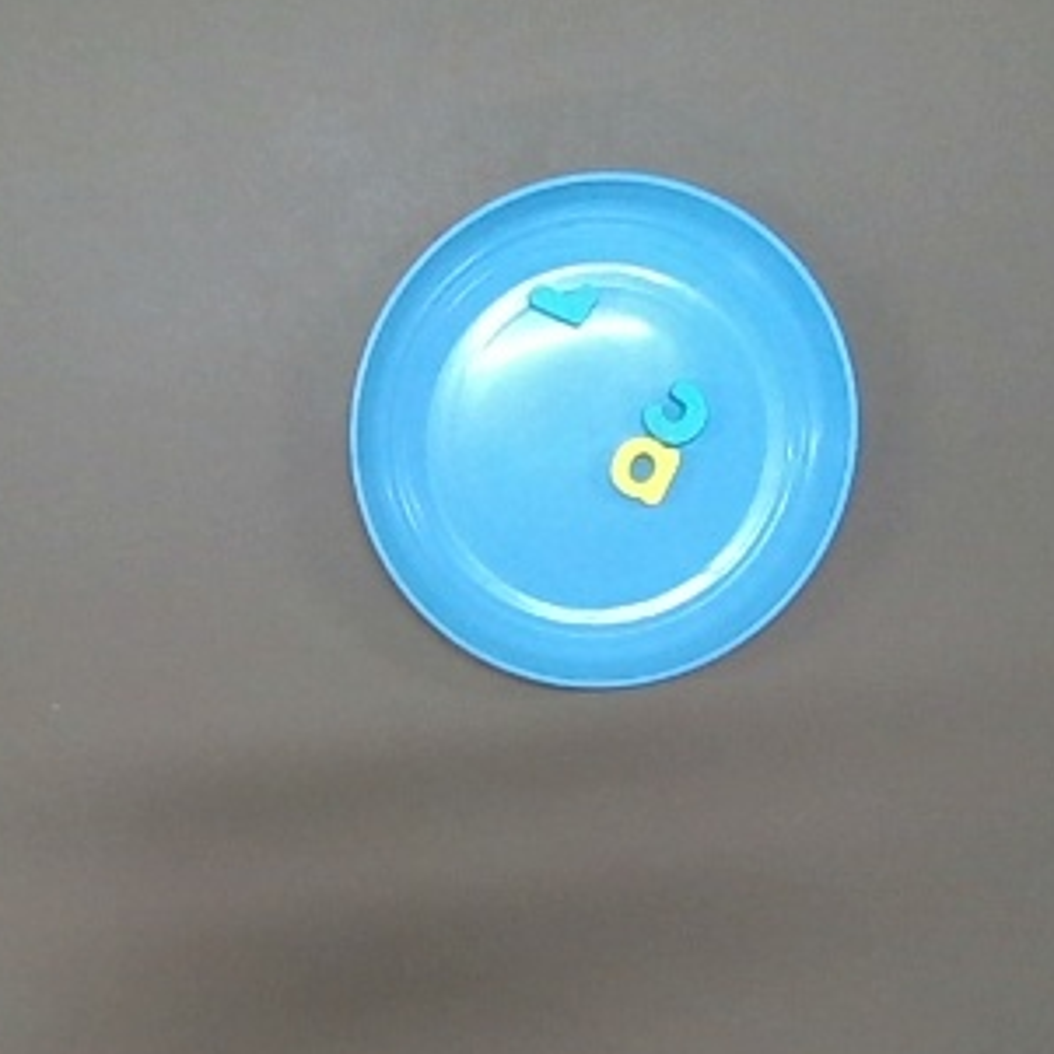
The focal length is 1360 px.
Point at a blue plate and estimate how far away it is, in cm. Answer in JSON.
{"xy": [600, 418], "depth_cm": 54.3}
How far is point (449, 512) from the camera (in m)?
0.548
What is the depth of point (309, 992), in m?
0.599
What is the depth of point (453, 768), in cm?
57.8
